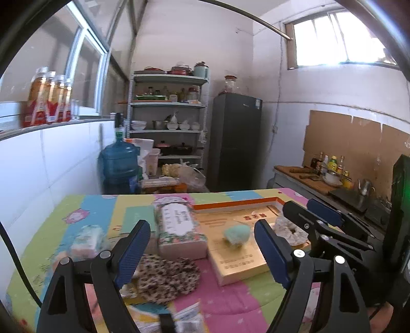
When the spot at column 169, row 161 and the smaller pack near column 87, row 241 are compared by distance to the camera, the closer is the smaller pack near column 87, row 241.
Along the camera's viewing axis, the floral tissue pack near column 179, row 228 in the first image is twenty-eight centimetres out.
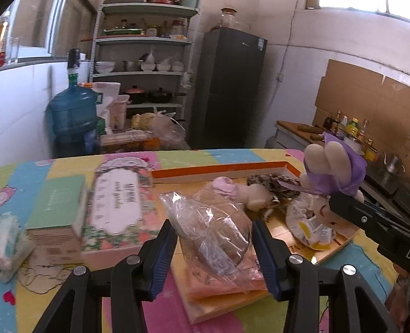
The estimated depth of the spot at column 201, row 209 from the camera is ten centimetres.
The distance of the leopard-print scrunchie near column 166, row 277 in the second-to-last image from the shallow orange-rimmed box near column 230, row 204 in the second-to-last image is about twenty-eight centimetres.
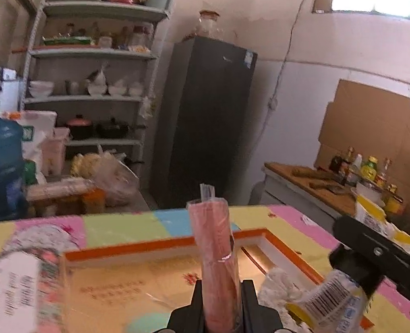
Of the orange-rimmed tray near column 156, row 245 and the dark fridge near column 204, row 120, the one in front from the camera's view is the orange-rimmed tray.
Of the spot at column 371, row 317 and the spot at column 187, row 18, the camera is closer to the spot at column 371, row 317.
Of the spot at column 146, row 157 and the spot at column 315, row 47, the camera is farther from the spot at column 146, row 157.
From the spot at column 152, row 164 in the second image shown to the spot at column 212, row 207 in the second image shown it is twenty-nine centimetres.
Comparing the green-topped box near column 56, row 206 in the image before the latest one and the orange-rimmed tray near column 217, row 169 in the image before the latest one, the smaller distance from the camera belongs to the green-topped box.
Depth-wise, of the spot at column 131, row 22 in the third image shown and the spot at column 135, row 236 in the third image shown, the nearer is the spot at column 135, row 236 in the third image shown.
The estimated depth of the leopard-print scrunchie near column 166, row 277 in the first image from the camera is twenty-one centimetres.
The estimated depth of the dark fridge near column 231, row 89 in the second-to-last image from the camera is one hundred eighty centimetres.
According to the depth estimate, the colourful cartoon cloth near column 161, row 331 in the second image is twelve centimetres from the camera.
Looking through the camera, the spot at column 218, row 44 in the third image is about one hundred seventy-one centimetres away.
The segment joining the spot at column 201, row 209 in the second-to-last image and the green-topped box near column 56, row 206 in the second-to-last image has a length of seventeen centimetres.
